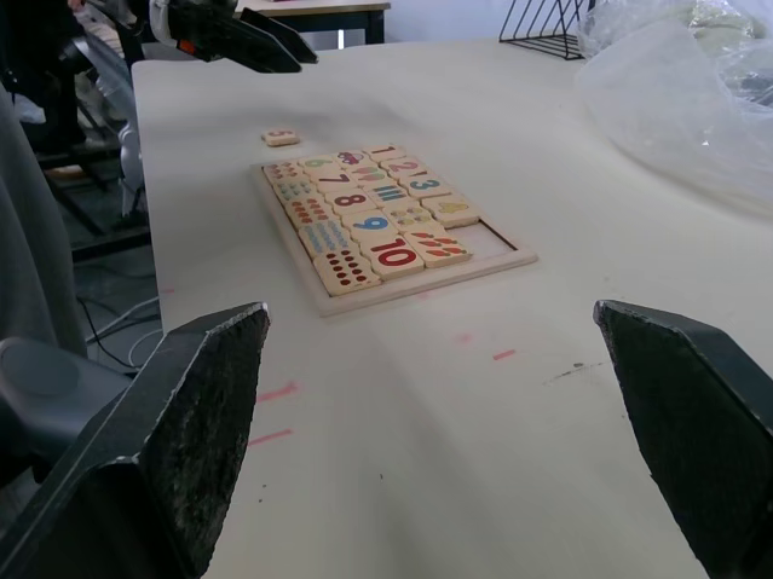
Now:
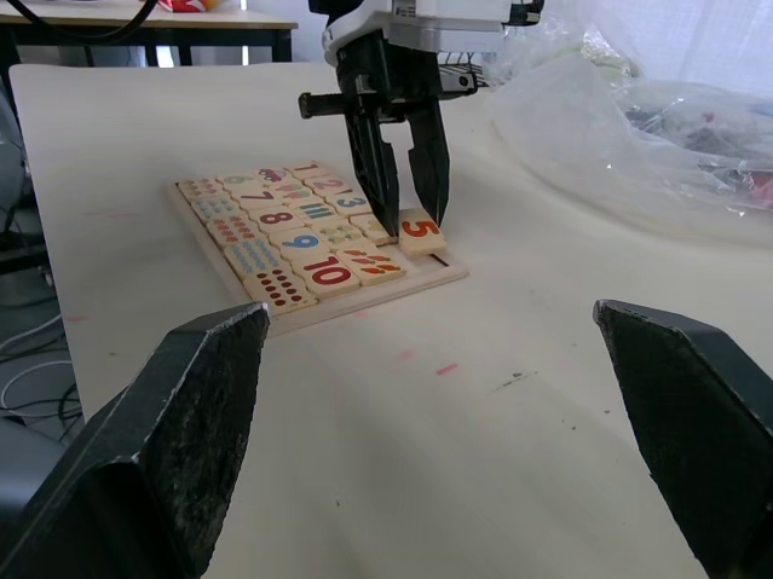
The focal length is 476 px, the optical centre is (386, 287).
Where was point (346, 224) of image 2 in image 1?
[417, 206]
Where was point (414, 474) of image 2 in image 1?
[456, 454]
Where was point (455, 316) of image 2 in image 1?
[518, 301]
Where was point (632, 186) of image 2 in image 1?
[739, 165]
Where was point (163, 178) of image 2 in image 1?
[251, 162]
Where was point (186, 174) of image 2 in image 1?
[272, 158]
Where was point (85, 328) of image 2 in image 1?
[175, 299]
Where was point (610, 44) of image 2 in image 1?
[729, 1]
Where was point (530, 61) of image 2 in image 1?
[633, 27]
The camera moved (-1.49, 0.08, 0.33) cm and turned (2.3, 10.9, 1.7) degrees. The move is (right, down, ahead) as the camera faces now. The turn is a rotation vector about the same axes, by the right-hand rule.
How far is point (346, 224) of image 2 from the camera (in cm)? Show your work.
Same point in image 1: (417, 206)
Lens distortion: small
Without the rotation = (417, 206) rotated by (-2.3, -10.9, -1.7) degrees = (324, 226)
Disparity in x = 324 - 346 = -22 px
Pixels from centre = 324 - 386 = -62 px
Depth = (focal length × move right - pixels from centre × move ahead) / disparity = (476 × (-1.49) - (-62) × 0.33) / (-22) = (-709.24 - (-20.46)) / (-22) = -688.78 / (-22) = 31.3 cm
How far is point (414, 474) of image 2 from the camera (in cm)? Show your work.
Same point in image 1: (456, 454)
Lens distortion: small
Without the rotation = (456, 454) rotated by (-2.3, -10.9, -1.7) degrees = (371, 473)
Disparity in x = 371 - 414 = -43 px
Pixels from centre = 371 - 386 = -15 px
Depth = (focal length × move right - pixels from centre × move ahead) / disparity = (476 × (-1.49) - (-15) × 0.33) / (-43) = (-709.24 - (-4.95)) / (-43) = -704.29 / (-43) = 16.4 cm
